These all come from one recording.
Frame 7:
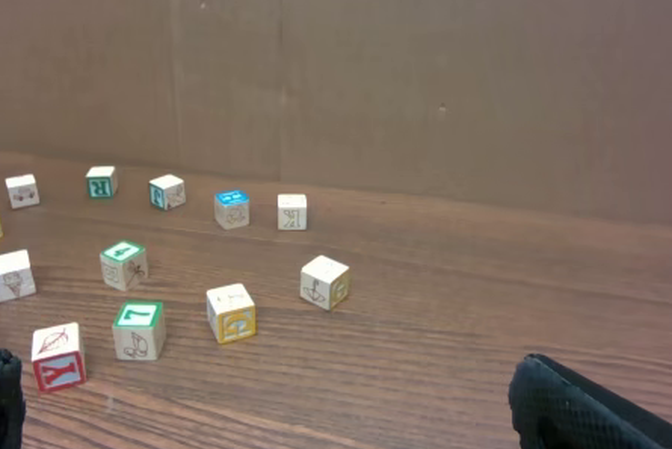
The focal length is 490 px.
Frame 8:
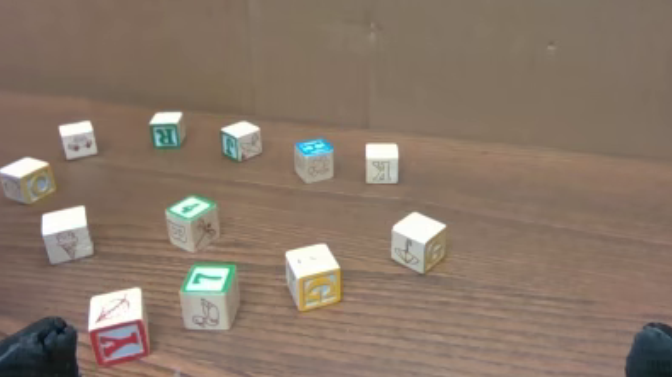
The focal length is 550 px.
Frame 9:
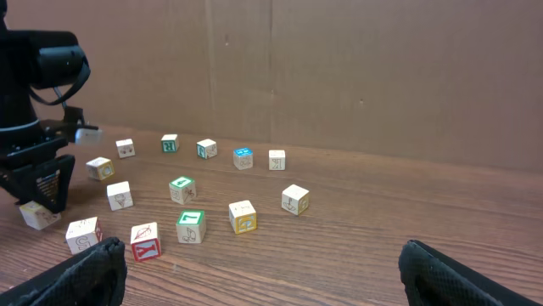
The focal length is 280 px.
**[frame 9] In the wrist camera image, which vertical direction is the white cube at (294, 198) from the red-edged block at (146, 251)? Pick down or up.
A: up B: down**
A

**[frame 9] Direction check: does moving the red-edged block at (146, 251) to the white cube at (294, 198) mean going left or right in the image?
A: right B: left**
A

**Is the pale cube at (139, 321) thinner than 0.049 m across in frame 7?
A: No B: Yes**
B

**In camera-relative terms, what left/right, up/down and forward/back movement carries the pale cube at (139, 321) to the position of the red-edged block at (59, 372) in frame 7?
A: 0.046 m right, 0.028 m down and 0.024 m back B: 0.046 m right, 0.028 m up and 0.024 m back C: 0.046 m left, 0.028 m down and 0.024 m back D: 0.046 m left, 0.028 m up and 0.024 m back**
C

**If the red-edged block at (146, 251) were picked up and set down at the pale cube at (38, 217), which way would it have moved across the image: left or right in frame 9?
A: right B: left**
B

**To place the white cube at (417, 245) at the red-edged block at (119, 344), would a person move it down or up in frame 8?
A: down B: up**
A

